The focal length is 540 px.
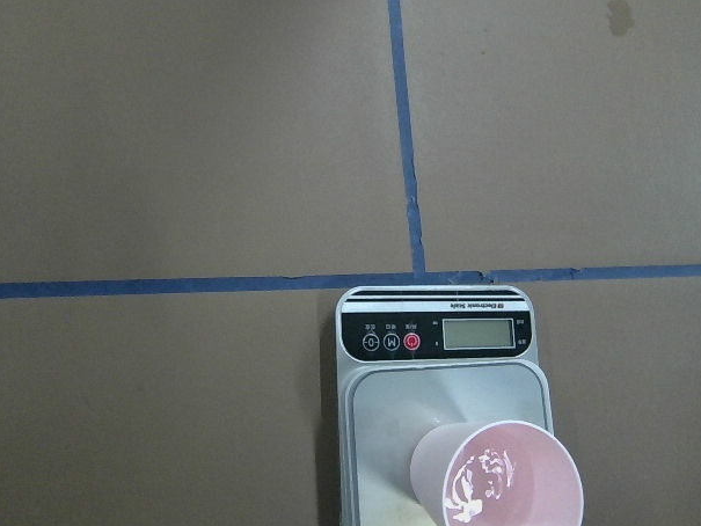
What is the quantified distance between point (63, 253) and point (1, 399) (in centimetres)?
9.9

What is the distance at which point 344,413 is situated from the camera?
34.7 centimetres

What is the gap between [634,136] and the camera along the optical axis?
46.6 centimetres

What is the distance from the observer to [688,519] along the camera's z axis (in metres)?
0.414

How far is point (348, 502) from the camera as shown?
339 mm

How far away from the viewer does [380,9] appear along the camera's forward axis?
436 millimetres

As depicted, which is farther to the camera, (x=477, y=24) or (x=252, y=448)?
(x=477, y=24)

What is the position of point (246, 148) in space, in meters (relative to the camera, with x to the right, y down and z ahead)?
(-0.076, -0.083, 0.394)

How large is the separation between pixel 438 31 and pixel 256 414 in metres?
0.331

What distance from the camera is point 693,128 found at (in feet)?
1.576

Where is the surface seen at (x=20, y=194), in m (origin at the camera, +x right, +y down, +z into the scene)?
(-0.219, -0.046, 0.357)

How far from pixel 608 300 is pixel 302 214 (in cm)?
25.4

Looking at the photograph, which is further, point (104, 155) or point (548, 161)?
point (548, 161)

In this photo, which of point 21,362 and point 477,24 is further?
point 477,24

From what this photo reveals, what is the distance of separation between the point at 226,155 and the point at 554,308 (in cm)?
27.5

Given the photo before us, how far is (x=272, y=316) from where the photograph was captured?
377 millimetres

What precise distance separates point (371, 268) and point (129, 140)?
19.3 centimetres

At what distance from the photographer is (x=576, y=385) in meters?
0.414

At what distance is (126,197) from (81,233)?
0.038m

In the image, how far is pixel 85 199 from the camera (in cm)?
36.5

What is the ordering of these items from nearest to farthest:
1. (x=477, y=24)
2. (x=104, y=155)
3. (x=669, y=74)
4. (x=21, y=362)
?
(x=21, y=362) → (x=104, y=155) → (x=477, y=24) → (x=669, y=74)

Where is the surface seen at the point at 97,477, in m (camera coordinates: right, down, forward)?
(-0.160, 0.136, 0.337)

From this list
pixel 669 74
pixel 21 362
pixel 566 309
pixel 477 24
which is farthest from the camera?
pixel 669 74
